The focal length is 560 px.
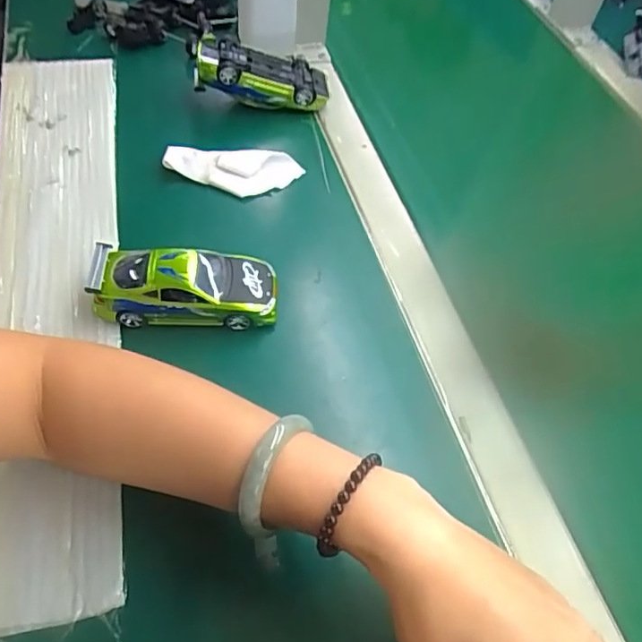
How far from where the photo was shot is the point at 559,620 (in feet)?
0.744

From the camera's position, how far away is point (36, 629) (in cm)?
27.7

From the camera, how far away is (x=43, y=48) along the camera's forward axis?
608mm

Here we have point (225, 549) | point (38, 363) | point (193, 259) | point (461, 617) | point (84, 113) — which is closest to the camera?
point (461, 617)

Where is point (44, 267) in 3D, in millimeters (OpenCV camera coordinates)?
(-215, -41, 420)

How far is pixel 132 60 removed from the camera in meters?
0.601

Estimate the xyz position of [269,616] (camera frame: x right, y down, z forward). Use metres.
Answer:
(-0.029, 0.163, 0.296)

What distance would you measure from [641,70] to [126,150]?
1.884 ft

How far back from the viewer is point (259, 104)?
0.551 meters

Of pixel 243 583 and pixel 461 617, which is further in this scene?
pixel 243 583

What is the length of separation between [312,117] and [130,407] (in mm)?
392

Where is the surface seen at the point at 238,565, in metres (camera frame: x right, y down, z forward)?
(-0.048, 0.140, 0.307)

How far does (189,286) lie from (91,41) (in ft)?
1.322

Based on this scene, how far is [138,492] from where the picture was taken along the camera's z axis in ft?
1.010

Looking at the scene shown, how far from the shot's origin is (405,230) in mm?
497

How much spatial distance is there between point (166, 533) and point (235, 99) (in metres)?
0.411

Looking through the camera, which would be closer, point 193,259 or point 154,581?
point 154,581

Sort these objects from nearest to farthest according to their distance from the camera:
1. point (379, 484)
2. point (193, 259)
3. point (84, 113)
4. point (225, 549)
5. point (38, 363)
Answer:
point (379, 484) < point (38, 363) < point (225, 549) < point (193, 259) < point (84, 113)

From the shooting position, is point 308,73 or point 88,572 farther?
point 308,73

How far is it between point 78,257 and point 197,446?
228 millimetres

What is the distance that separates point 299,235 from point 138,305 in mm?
155

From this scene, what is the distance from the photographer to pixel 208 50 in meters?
0.534

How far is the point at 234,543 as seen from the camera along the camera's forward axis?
0.311 metres
